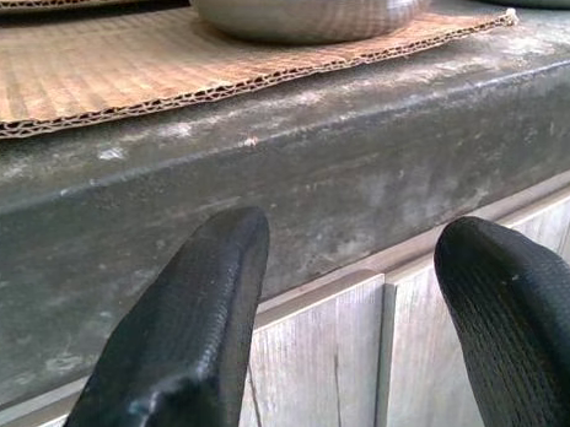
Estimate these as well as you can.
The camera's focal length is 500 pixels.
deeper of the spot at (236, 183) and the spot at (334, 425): the spot at (334, 425)
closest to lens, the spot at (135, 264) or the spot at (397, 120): the spot at (135, 264)
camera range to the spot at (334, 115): 0.190 m
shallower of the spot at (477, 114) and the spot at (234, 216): the spot at (234, 216)
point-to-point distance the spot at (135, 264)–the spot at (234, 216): 0.093 m
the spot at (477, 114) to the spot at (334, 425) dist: 0.189 m
